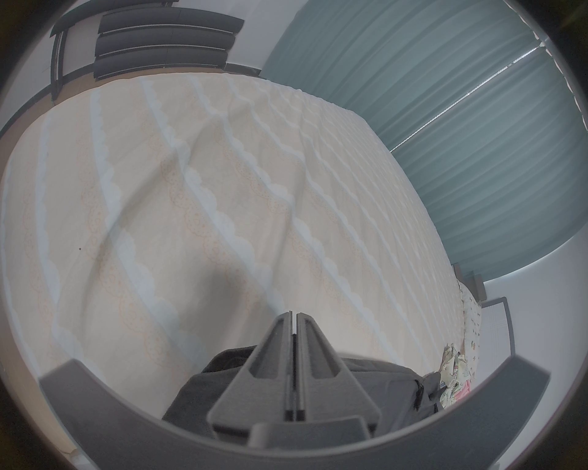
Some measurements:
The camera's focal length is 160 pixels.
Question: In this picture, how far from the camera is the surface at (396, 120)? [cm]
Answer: About 100.4cm.

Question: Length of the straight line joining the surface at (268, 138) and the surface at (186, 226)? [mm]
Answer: Best guess: 185mm.

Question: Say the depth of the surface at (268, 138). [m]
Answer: Estimated at 0.220m.

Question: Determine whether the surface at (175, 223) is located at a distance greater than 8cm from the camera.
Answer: Yes.

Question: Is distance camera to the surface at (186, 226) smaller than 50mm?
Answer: No.

